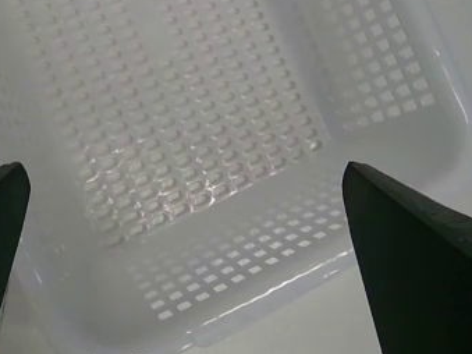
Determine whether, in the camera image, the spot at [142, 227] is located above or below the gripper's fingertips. Below
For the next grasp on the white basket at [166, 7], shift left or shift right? Left
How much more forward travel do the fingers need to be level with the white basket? ~22.2 centimeters
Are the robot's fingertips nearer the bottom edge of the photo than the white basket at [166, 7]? Yes
